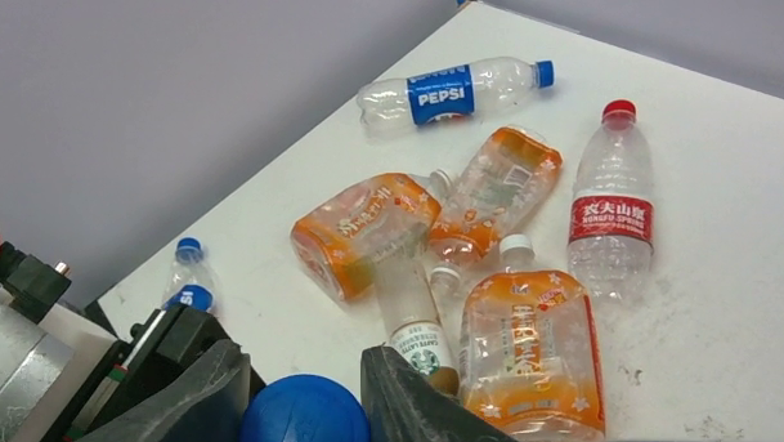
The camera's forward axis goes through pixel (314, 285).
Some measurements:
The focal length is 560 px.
<question>Where would the blue label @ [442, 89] be in the camera's coordinate system (x right, y down, z forward)? Give x, y, z in centimetres.</question>
<answer>(15.2, -23.5, 67.0)</answer>
<question>Provide the 3D position vector of the blue-capped Pepsi bottle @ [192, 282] in the camera's frame, axes x right, y down, z forward, in centimetres.</question>
<answer>(-14.8, -0.3, 67.2)</answer>
